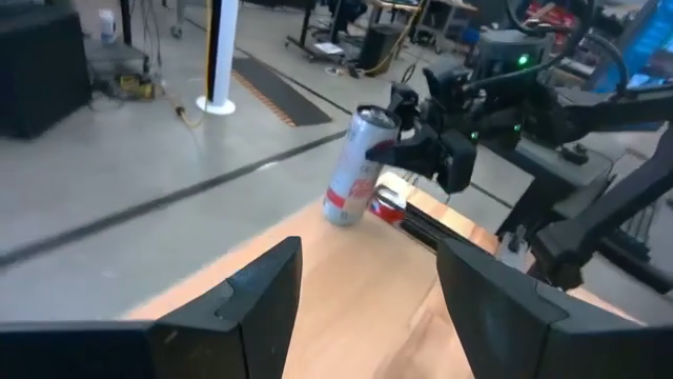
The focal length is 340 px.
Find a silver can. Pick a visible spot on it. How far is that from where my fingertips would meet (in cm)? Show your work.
Where the fingertips would meet: pixel (371, 252), depth ≈ 11.0 cm
Silver can: pixel (374, 122), depth ≈ 38.3 cm
Forward = object depth - fingertip depth = 38.3 - 11.0 = 27.3 cm
Right of the fingertips ≈ 3.0 cm
Down from the fingertips ≈ -9.8 cm
Straight-line distance = sqrt(forward^2 + right^2 + down^2) = sqrt(27.3^2 + 3.0^2 + (-9.8)^2) = 29.2 cm
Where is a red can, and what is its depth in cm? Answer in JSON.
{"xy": [386, 205], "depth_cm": 57.8}
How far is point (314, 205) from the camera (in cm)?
48.3
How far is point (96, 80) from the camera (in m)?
2.41
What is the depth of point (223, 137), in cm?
236.6
